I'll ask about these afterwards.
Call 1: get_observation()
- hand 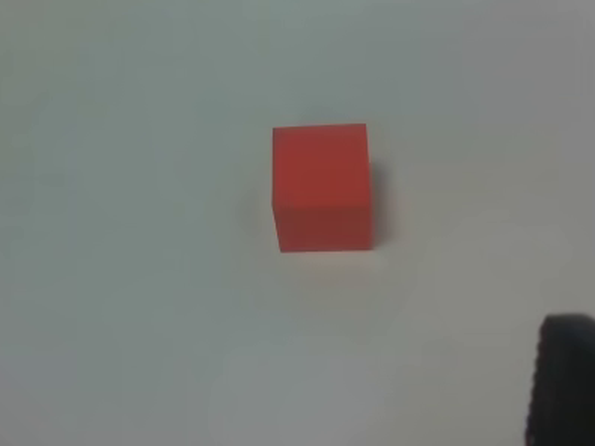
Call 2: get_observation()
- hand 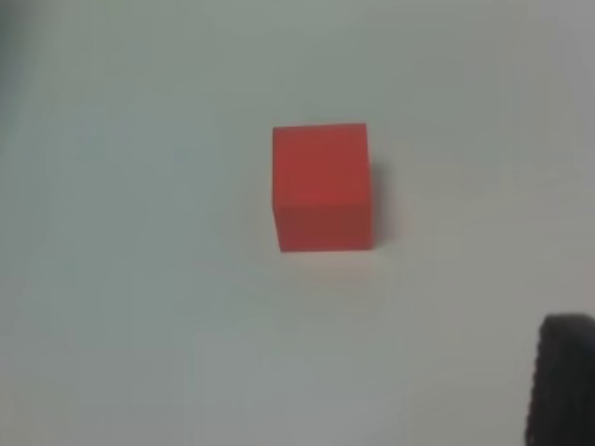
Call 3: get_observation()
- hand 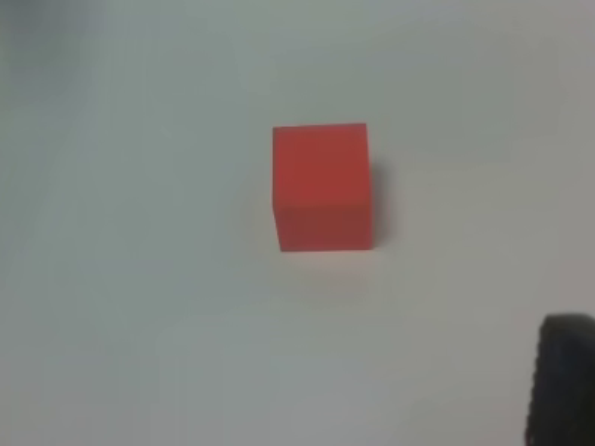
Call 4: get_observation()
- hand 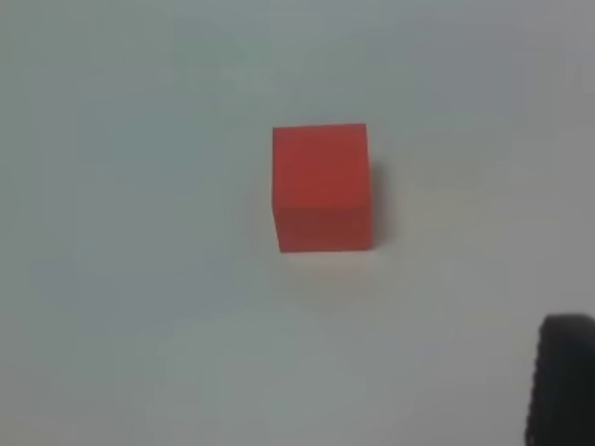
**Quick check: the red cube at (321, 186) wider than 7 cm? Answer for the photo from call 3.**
no

